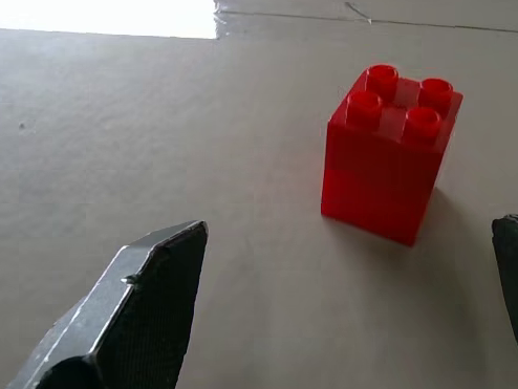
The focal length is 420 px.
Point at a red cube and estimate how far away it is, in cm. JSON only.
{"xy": [391, 126], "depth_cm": 11.7}
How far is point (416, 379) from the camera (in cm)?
10.2
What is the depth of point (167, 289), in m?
0.08
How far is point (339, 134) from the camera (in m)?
0.12
